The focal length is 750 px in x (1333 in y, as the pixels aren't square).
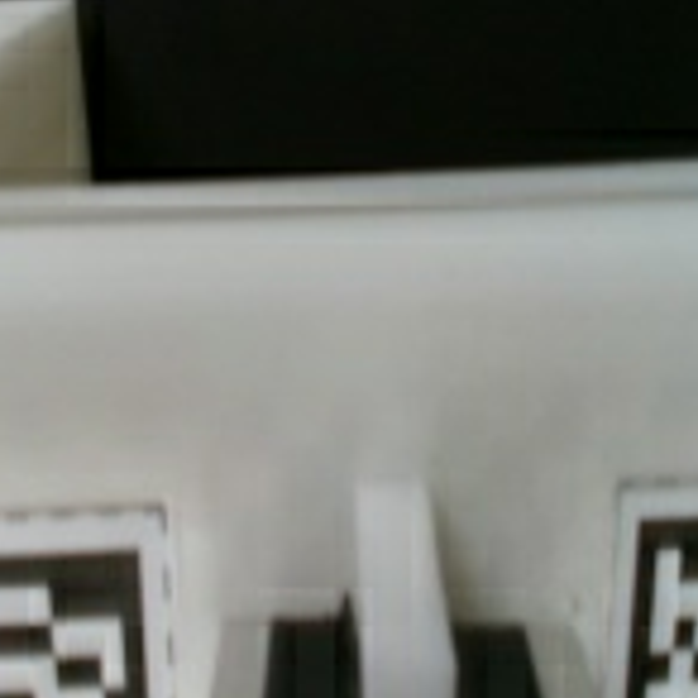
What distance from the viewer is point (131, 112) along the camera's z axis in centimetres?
13.1

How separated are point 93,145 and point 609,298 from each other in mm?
87

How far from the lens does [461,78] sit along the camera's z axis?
0.424ft

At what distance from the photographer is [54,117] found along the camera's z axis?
13.1 centimetres

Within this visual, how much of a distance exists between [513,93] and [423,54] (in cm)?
1.6

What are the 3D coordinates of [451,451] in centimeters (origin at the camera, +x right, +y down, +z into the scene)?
(1.4, 0.8, 10.7)

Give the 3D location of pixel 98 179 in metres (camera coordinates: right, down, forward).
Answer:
(-0.045, -0.017, 0.133)

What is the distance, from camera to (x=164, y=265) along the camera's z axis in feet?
0.324

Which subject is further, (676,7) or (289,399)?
(676,7)

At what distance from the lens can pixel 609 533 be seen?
0.111 metres

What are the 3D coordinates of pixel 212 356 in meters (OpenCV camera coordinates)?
(-0.018, 0.001, 0.102)

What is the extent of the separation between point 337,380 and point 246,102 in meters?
0.041

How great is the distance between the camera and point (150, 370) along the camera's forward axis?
10.2 centimetres

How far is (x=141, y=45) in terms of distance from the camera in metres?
0.128

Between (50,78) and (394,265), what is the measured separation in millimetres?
68

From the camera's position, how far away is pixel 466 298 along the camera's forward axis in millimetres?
102

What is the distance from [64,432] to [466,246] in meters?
0.056

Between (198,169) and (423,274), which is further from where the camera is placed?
(198,169)

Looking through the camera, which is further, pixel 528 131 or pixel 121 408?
pixel 528 131

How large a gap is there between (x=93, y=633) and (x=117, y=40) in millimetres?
56

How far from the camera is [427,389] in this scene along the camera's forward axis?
105 millimetres
